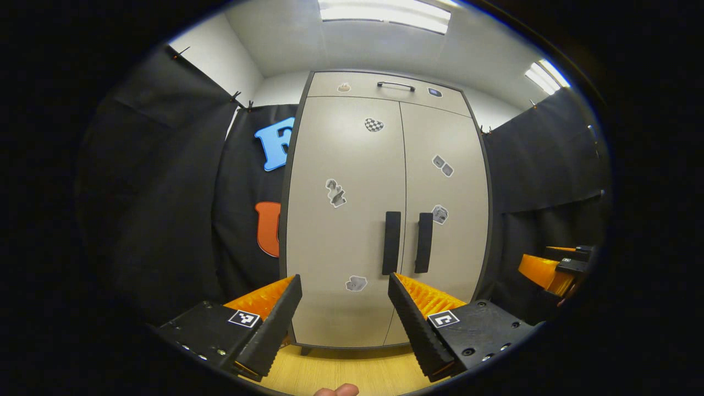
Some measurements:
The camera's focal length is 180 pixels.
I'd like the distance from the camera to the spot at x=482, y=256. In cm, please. 34.7 centimeters
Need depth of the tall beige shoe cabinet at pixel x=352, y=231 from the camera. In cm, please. 34.8 centimeters
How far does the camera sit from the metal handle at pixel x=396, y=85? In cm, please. 40.4 centimeters
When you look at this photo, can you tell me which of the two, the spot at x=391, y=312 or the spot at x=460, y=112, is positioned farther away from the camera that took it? The spot at x=460, y=112
